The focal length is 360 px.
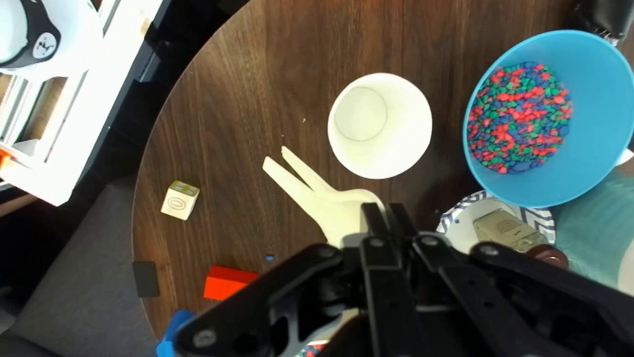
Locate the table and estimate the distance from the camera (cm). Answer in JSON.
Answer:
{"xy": [223, 139], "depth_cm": 41.7}

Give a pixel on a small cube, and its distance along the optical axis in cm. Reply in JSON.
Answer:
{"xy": [180, 201], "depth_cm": 40.5}

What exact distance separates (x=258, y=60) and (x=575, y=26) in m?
0.35

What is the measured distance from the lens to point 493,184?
405mm

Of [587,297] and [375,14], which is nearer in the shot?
[587,297]

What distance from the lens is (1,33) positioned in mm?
411

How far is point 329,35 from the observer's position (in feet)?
1.28

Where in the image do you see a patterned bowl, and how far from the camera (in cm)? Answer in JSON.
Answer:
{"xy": [460, 231], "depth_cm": 45.8}

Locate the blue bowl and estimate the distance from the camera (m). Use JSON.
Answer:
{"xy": [601, 114], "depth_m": 0.396}

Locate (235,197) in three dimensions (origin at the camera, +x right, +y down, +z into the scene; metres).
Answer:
(-0.102, 0.020, 0.439)

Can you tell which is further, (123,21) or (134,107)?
(134,107)

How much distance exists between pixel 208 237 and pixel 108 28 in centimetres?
38.5

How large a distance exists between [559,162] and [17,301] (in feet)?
6.04

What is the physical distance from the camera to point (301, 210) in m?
0.45

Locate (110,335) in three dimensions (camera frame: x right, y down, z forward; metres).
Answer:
(-0.691, 0.513, 1.204)

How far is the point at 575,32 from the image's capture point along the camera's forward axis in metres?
0.34

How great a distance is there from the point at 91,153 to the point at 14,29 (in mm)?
317

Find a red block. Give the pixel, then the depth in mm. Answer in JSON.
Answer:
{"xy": [228, 282], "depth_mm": 443}

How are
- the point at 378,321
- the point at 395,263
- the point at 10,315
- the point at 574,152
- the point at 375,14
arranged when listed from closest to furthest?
1. the point at 378,321
2. the point at 395,263
3. the point at 375,14
4. the point at 574,152
5. the point at 10,315

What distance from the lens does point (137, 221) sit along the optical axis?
0.44 m

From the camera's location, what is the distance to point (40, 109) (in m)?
0.64

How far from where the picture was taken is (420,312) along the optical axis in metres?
0.09
